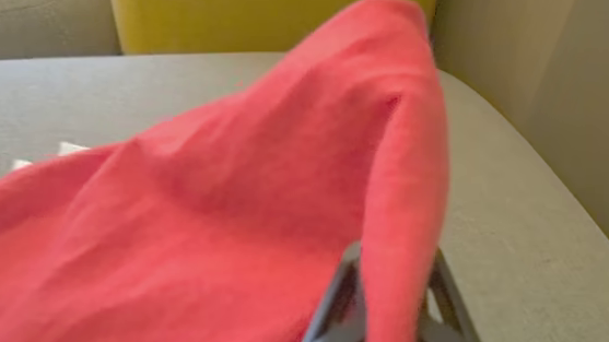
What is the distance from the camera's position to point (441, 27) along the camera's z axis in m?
0.568

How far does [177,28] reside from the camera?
503mm

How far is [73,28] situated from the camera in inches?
21.69

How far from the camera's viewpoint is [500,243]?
12.06 inches

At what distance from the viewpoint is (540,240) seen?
1.026 feet

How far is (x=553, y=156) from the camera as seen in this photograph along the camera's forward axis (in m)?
0.446

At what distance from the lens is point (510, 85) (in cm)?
46.0

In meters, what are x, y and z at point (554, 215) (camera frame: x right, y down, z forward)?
(0.164, 0.029, 0.335)

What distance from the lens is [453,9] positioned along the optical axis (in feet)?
1.760

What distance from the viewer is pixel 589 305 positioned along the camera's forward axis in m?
0.272

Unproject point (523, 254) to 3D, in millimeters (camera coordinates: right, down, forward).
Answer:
(128, 49, 301)

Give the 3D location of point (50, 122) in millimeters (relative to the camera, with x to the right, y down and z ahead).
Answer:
(-149, -28, 348)
